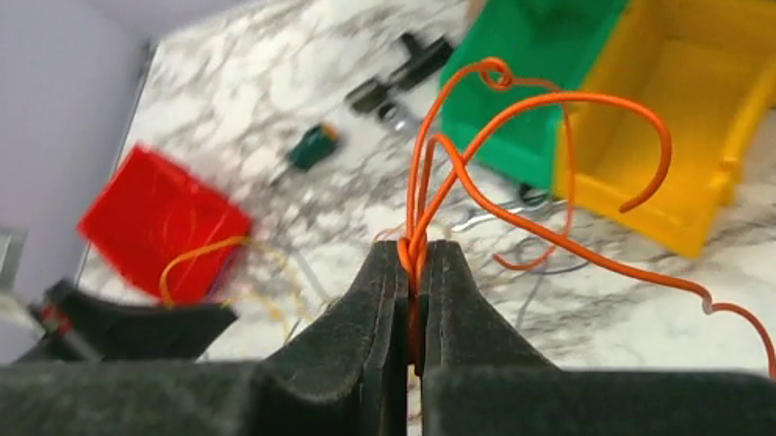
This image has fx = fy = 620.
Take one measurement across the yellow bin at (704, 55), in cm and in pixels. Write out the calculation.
Real size ≈ 12.2 cm
Edges: (599, 55), (749, 139)
Size in pixels = √((749 - 599)² + (139 - 55)²) = 172 px
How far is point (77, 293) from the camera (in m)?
0.404
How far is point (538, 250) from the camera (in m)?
0.518
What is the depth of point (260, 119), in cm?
74.8
